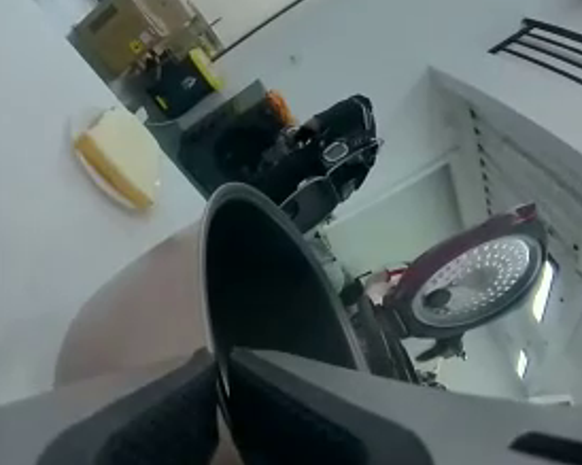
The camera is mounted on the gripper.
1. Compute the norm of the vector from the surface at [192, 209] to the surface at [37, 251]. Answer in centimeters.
30 cm
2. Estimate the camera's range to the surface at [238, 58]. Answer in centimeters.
263 cm
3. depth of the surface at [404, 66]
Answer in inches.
115 in
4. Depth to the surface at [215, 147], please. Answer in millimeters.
2310 mm
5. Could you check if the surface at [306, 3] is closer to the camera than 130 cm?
No
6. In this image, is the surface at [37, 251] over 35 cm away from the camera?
No
